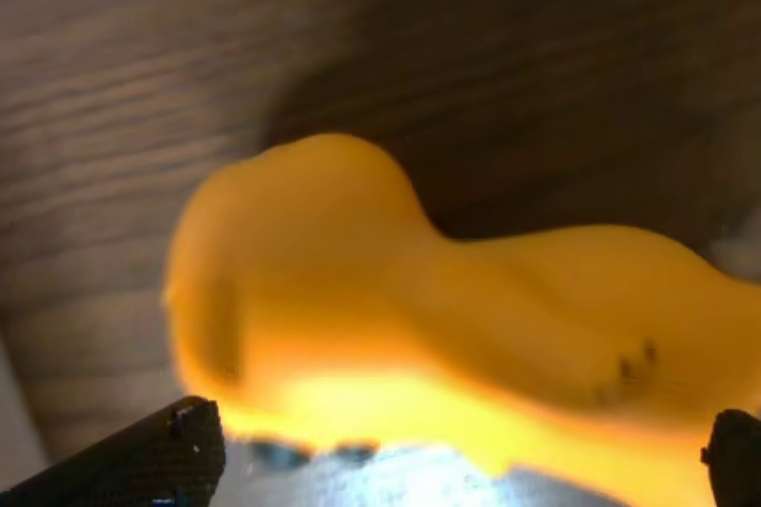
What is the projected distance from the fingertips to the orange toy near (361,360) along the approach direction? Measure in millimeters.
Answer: About 26 millimeters.
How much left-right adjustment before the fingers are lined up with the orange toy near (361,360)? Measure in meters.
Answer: Left: 0.020 meters.
